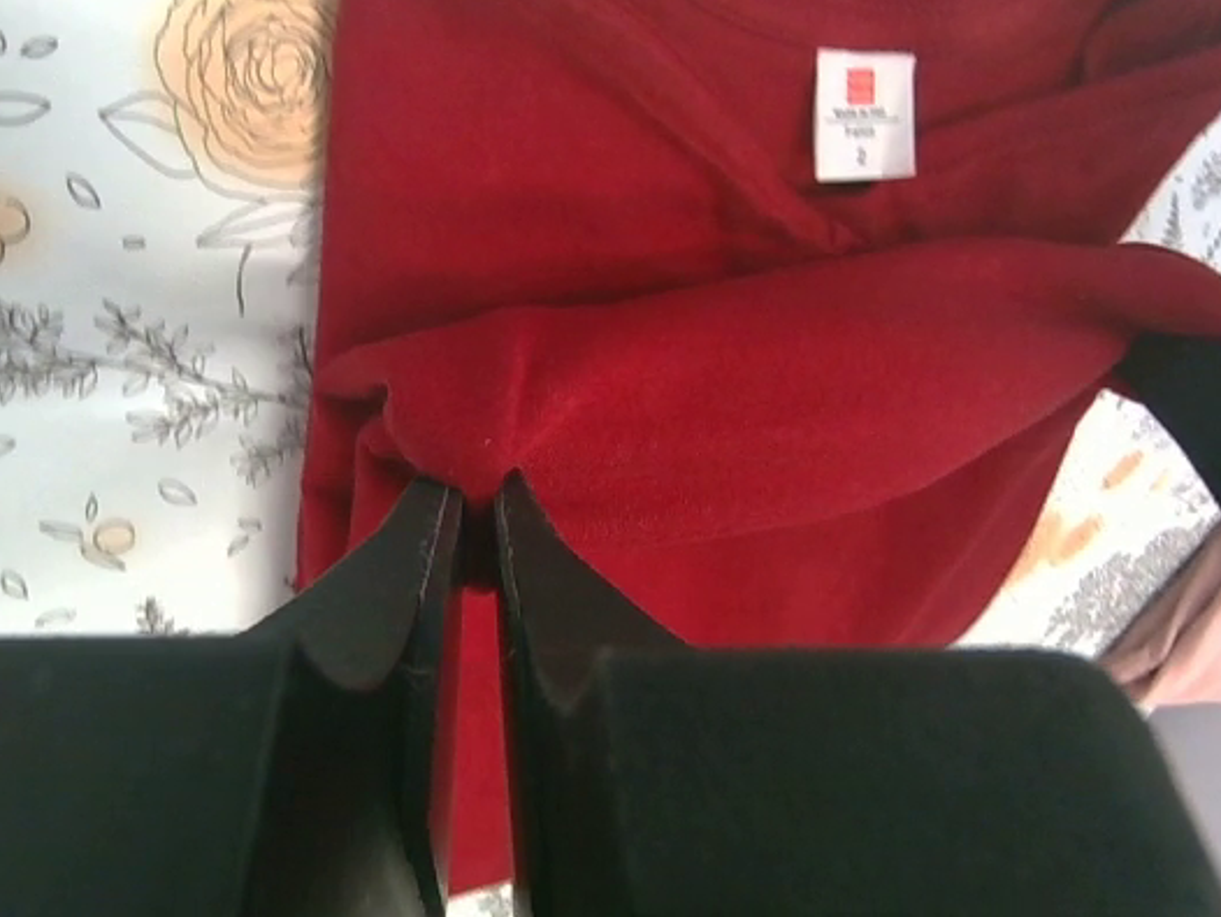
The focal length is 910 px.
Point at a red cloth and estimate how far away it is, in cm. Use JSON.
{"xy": [790, 400], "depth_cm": 17.5}
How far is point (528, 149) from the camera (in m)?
0.161
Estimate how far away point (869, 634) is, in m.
0.269
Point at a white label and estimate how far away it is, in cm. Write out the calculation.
Pixel: (862, 91)
Edges: (864, 52), (864, 179)
Span in pixels = 179 - 52 = 127 px
Real span ≈ 2.6 cm
Distance from the camera = focal length × real span / span in pixels = 910 × 2.6 / 127 = 18.6 cm
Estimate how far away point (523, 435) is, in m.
0.145
